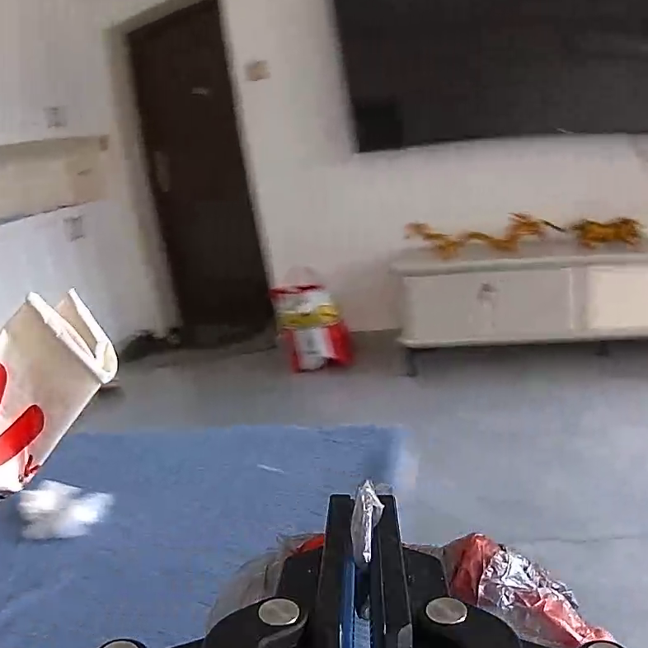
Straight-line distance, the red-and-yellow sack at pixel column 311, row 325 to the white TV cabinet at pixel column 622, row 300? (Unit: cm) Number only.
115.4

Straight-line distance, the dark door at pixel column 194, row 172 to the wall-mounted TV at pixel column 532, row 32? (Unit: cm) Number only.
203.5

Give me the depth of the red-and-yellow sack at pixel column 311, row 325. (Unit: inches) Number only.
76.9

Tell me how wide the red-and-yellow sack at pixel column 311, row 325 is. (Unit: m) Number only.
0.269

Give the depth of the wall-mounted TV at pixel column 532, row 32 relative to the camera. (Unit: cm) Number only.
142.9

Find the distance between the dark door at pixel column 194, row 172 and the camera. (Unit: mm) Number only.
2701

